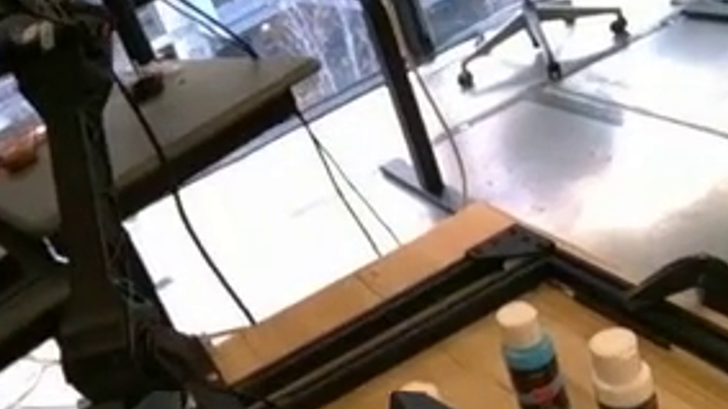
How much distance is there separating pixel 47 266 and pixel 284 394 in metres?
0.446

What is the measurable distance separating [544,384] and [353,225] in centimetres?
228.2

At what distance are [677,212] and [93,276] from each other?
2.025 meters

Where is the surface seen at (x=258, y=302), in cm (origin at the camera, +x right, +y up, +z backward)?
(-33.9, -30.9, -259.8)

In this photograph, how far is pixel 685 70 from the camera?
314.3 centimetres

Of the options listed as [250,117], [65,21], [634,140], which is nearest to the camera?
[65,21]

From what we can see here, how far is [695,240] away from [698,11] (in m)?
1.583

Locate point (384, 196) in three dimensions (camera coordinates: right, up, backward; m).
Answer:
(0.056, 0.022, -2.995)

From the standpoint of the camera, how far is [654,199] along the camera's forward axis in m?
2.475

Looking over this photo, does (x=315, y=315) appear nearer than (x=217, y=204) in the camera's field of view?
Yes

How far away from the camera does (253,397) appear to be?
2.399ft

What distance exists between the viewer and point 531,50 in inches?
148.59

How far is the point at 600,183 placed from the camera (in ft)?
8.679

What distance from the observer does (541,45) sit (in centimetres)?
359.4

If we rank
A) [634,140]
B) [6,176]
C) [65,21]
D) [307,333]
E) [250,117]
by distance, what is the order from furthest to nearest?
[634,140] → [6,176] → [250,117] → [307,333] → [65,21]

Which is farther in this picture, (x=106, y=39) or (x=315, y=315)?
(x=315, y=315)

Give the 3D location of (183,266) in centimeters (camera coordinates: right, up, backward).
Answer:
(-66.1, -22.4, -297.1)

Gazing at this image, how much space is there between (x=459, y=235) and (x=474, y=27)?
305.4 centimetres

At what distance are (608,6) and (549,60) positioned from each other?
432 mm

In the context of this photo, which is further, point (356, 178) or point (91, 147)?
point (356, 178)

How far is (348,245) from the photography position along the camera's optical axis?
2740 millimetres

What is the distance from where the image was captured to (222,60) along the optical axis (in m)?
1.327

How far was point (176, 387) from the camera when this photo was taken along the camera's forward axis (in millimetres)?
661
